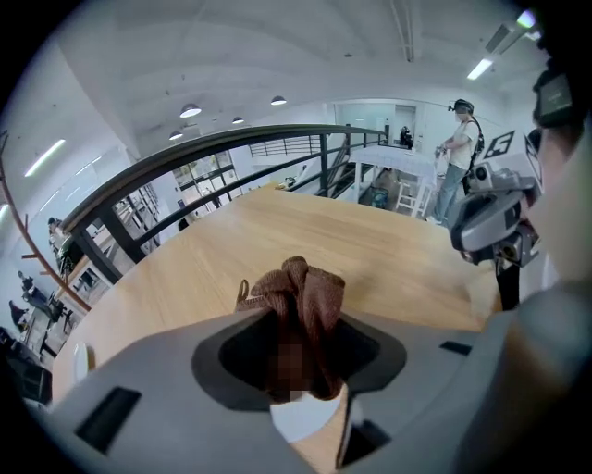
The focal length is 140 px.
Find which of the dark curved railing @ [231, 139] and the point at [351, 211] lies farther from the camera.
The dark curved railing @ [231, 139].

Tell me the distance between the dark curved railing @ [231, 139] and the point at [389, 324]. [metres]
0.656 m.

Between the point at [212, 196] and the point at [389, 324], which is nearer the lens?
The point at [389, 324].

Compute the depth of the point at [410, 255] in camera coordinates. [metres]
0.213 m.

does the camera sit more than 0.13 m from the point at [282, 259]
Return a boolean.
True

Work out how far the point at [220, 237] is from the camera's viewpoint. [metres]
0.329 m.

